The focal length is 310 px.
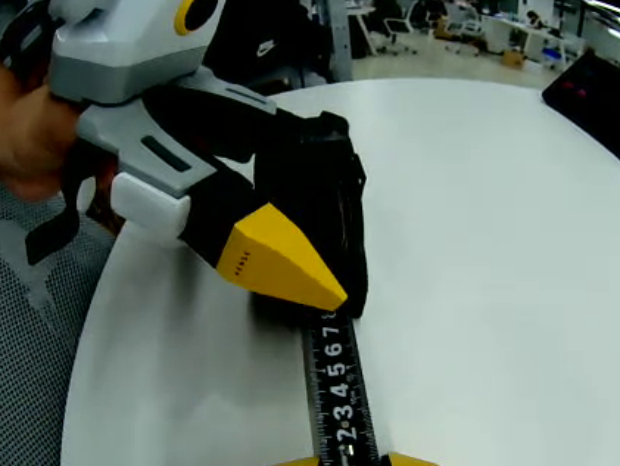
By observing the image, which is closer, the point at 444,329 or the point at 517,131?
the point at 444,329

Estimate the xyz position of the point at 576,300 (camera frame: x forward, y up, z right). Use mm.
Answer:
(138, -32, 163)

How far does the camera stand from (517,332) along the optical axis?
135mm

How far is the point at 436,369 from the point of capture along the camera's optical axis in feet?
0.437

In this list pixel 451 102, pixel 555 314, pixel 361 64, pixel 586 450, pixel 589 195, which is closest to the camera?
pixel 586 450

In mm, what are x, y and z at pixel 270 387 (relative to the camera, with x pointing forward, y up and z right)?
(145, -77, -22)

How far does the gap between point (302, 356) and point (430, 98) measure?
1.235 ft

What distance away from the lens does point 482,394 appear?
11.8cm

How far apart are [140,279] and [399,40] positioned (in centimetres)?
426.8

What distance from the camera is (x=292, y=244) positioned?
0.405 ft

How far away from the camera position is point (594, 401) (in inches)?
3.68

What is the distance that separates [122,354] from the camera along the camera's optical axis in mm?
178

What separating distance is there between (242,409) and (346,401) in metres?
0.065

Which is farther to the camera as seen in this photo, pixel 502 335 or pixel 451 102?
pixel 451 102

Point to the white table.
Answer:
(544, 295)

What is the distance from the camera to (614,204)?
0.607ft

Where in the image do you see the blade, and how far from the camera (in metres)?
(333, 378), 0.114 metres

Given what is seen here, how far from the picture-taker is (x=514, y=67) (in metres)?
2.688

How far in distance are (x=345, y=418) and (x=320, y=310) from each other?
0.060 m
